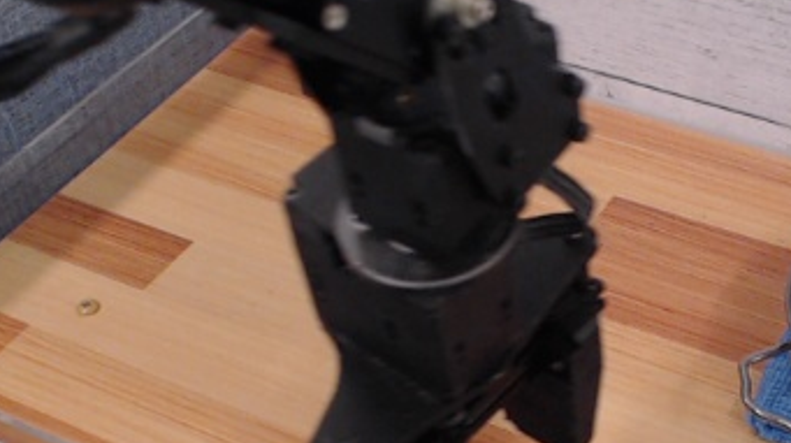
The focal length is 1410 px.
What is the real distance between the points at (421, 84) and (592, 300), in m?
0.137
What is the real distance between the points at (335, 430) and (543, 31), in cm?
10.4
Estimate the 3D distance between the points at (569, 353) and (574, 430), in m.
0.034
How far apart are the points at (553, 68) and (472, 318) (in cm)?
6.4
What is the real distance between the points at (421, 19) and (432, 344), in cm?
9.5
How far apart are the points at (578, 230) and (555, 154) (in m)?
0.065
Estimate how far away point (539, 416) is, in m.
0.397
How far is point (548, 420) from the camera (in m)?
0.396
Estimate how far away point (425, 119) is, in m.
0.277
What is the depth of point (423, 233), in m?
0.294
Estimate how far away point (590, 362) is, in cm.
37.3
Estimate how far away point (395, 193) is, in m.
0.290
